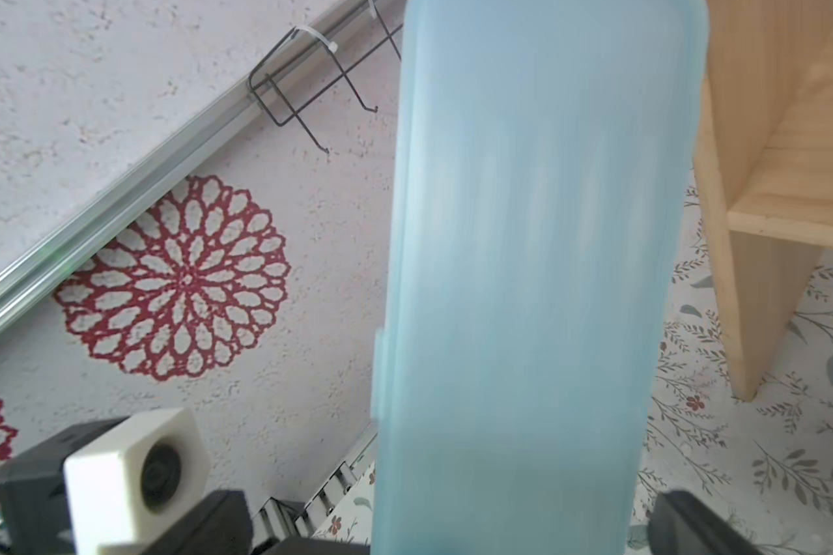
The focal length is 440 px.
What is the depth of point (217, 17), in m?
0.414
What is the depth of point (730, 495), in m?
0.346
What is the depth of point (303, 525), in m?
0.549
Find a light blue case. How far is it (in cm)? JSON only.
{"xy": [556, 25], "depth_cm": 10.7}
